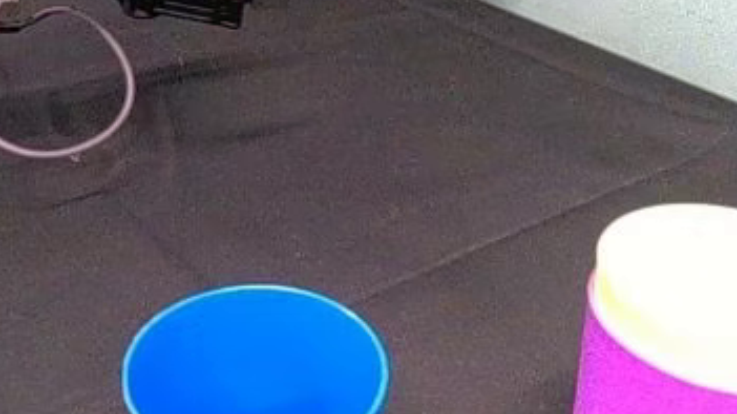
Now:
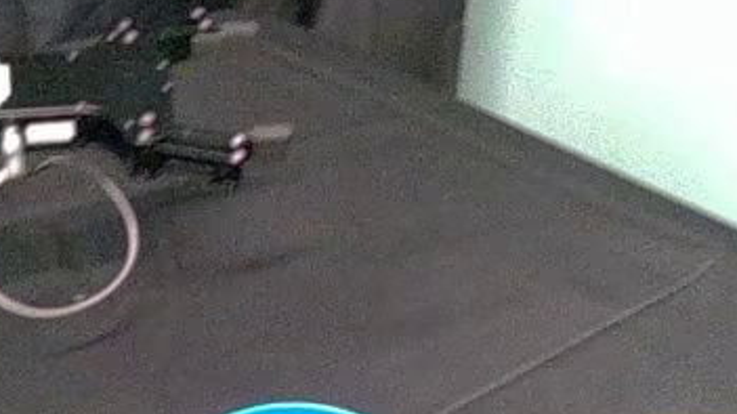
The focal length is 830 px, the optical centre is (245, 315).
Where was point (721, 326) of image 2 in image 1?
[731, 192]
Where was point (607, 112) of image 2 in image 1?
[621, 29]
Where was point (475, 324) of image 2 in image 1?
[479, 186]
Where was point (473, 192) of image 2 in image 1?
[481, 74]
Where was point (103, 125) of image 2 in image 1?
out of view
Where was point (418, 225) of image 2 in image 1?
[424, 101]
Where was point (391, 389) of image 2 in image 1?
[391, 241]
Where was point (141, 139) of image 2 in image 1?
out of view
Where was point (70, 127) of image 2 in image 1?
out of view
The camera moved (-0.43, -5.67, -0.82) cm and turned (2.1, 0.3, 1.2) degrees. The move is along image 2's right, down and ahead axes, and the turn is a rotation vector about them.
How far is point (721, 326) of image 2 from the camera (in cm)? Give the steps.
In image 1: (731, 192)
Lens distortion: small
Without the rotation = (731, 192) rotated by (-2.1, -0.3, -1.2) degrees = (720, 213)
Disparity in y = 213 - 326 = -113 px
Pixels from centre = 213 - 315 = -102 px
Depth = (focal length · move down - pixels from centre · move ahead) / disparity = (830 · (-5.67) - (-102) · (-0.82)) / (-113) = (-4706.1 - 83.64) / (-113) = -4789.74 / (-113) = 42.4 cm
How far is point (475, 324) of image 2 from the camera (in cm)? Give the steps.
In image 1: (479, 186)
Lens distortion: small
Without the rotation = (479, 186) rotated by (-2.1, -0.3, -1.2) degrees = (471, 212)
Disparity in y = 212 - 324 = -112 px
Pixels from centre = 212 - 315 = -103 px
Depth = (focal length · move down - pixels from centre · move ahead) / disparity = (830 · (-5.67) - (-103) · (-0.82)) / (-112) = (-4706.1 - 84.46) / (-112) = -4790.56 / (-112) = 42.8 cm
